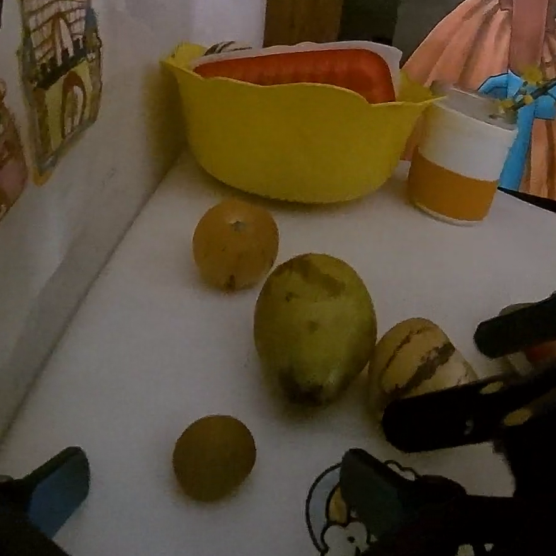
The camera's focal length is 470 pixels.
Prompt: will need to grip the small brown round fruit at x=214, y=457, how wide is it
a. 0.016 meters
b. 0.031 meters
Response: b

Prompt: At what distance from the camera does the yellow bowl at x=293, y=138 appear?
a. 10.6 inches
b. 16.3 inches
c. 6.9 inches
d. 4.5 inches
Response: a

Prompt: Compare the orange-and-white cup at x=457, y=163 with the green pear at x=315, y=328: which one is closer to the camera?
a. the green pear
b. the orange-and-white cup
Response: a

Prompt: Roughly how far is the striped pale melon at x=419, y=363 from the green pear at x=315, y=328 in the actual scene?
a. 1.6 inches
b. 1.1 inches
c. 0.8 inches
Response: a

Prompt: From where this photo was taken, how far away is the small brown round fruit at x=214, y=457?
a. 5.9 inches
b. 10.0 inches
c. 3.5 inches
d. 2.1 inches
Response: a

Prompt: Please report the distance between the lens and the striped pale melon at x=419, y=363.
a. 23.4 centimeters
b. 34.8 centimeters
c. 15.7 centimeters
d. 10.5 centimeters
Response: c

